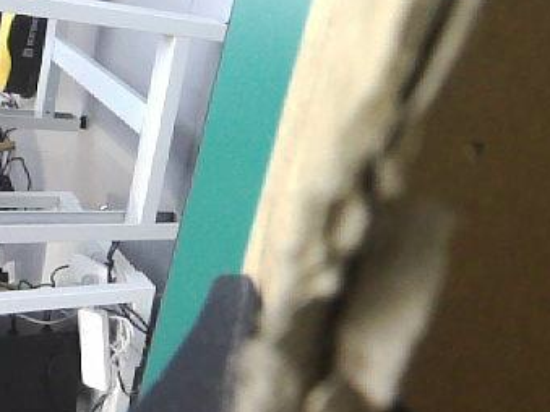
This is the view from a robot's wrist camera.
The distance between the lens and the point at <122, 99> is 247.0 centimetres.
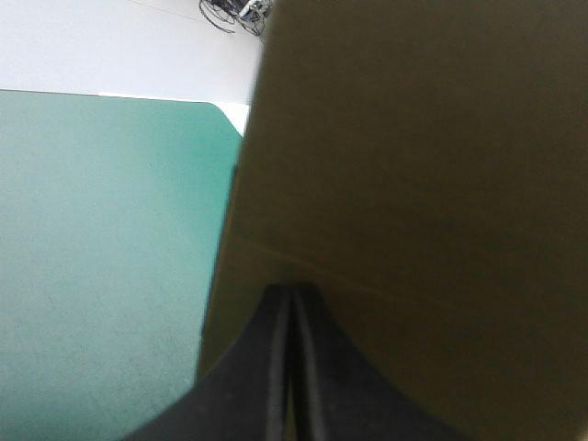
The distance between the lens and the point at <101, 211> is 49.4 centimetres.
